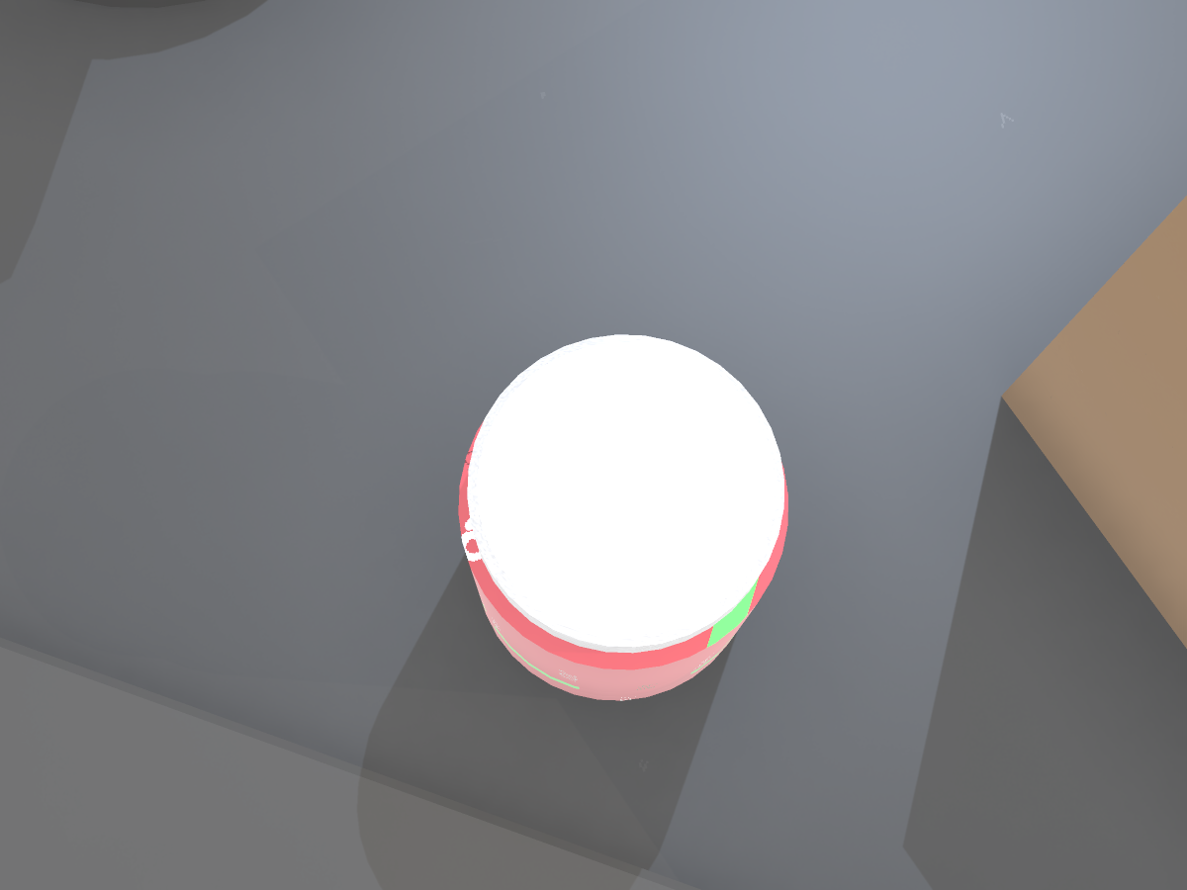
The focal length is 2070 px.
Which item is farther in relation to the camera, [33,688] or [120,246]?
[120,246]

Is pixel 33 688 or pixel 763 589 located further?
pixel 33 688

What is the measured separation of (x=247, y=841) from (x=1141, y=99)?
0.28 metres

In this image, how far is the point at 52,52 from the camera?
513mm

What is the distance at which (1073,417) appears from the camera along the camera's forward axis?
46.2cm

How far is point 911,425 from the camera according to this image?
0.50 metres

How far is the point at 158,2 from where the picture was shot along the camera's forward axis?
50.9cm

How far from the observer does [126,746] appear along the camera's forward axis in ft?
1.53

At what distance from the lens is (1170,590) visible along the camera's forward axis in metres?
0.47

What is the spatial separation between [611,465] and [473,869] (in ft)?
0.40

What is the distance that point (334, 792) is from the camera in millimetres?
466

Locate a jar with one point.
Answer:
(622, 514)

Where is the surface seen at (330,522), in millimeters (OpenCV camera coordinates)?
(-62, 18, 490)

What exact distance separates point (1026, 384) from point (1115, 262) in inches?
1.96

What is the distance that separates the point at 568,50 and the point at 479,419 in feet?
0.32

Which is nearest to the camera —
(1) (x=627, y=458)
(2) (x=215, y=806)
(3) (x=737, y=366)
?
(1) (x=627, y=458)

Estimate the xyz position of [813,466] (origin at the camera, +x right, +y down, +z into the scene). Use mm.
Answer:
(53, 5, 494)

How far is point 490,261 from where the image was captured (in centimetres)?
50.4
